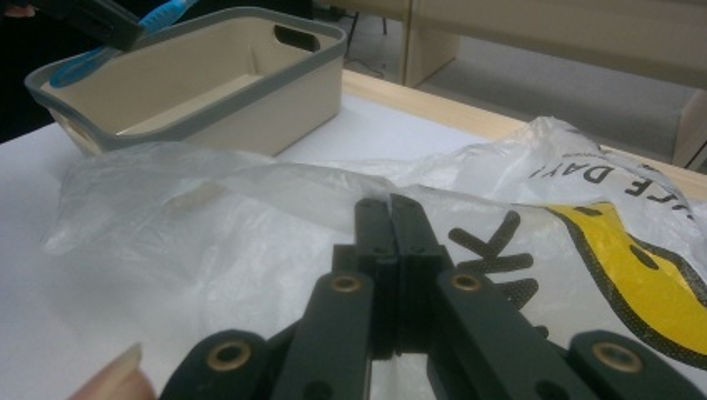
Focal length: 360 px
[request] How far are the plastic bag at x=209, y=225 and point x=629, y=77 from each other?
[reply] The plastic bag at x=209, y=225 and point x=629, y=77 sit about 2521 mm from each other.
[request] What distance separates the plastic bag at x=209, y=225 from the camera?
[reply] Relative to the camera, the plastic bag at x=209, y=225 sits at a depth of 288 mm.
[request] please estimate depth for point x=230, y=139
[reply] From the lens, point x=230, y=139 is about 317 mm away.
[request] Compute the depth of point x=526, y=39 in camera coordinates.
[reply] The range from the camera to point x=526, y=39 is 1427 mm.
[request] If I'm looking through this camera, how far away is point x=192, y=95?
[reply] The distance between the lens and point x=192, y=95 is 466 mm.
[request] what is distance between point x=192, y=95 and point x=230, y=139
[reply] As the crow flies, point x=192, y=95 to point x=230, y=139 is 197 mm.
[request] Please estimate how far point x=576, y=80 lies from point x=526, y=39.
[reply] Straight-line distance, point x=576, y=80 to point x=526, y=39: 807 mm.
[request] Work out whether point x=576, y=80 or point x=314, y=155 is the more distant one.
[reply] From the camera's viewpoint, the farther of point x=576, y=80 and point x=314, y=155 is point x=576, y=80.
